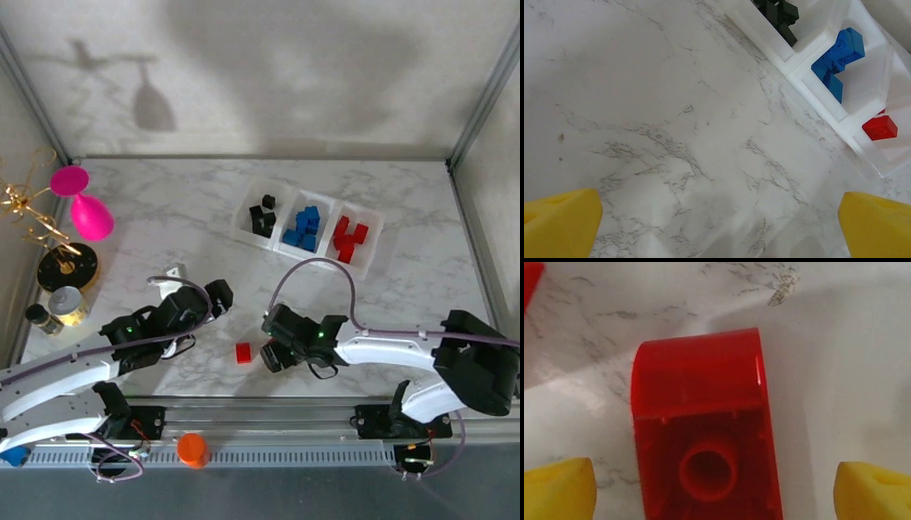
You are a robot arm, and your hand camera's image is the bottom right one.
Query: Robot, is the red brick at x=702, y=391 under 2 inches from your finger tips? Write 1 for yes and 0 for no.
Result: 1
